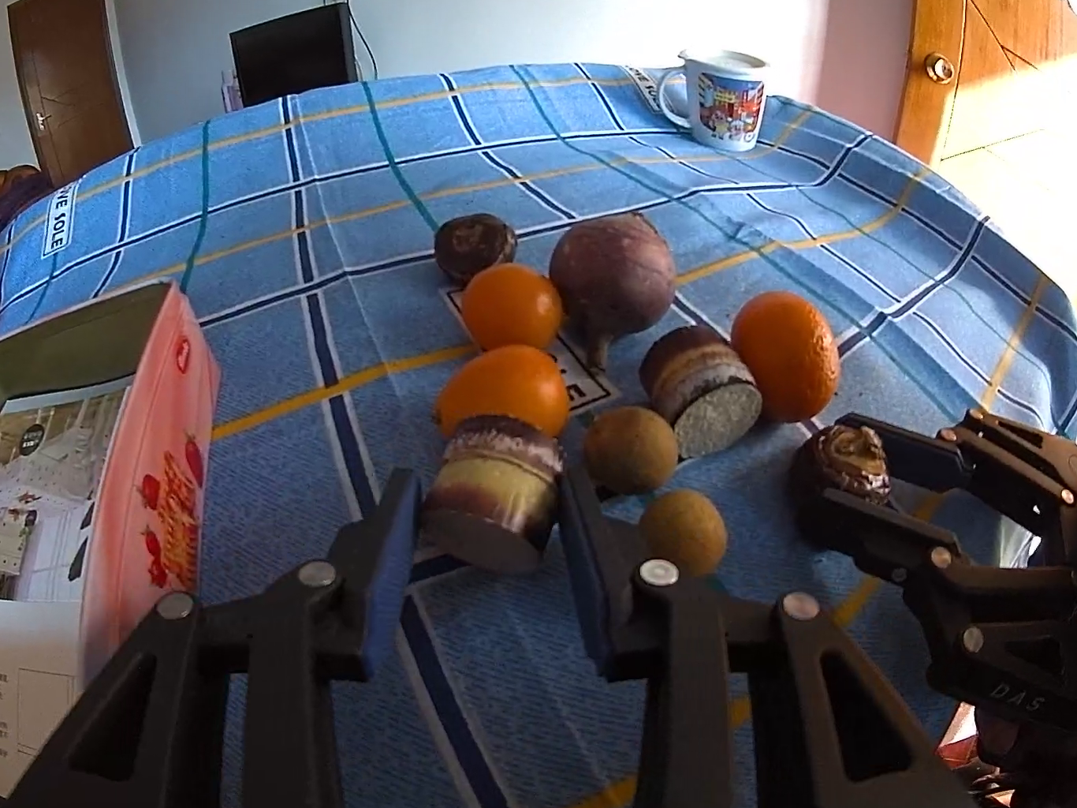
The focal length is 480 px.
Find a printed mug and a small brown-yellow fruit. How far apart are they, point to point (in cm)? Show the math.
Printed mug: pixel (727, 96), depth ≈ 37.5 cm
Small brown-yellow fruit: pixel (630, 446), depth ≈ 12.6 cm
Offset across the image ≈ 34.0 cm
Depth offset = 37.5 - 12.6 = 24.9 cm
Straight-line distance = sqrt(offset across the image^2 + depth offset^2) = sqrt(34.0^2 + 24.9^2) = 42.1 cm
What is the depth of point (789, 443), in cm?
14.7
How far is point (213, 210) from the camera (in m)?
0.316
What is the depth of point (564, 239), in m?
0.180
